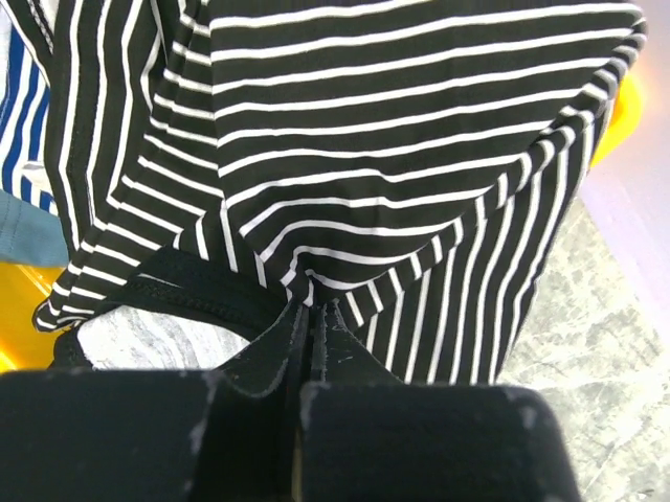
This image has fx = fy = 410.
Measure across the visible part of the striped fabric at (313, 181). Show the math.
Actual size ≈ 20.8 cm
Edges: (49, 168), (574, 194)
Apparent size = √((574 - 49)² + (194 - 168)²) = 526 px
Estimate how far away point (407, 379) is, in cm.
17.2
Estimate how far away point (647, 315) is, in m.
0.346
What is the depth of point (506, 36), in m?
0.141
